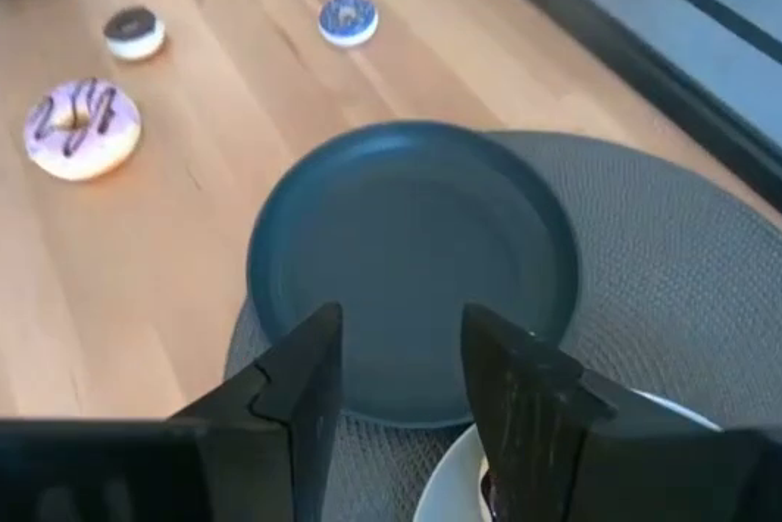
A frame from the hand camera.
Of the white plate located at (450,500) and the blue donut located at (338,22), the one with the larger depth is the blue donut.
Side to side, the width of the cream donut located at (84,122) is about 8 cm.
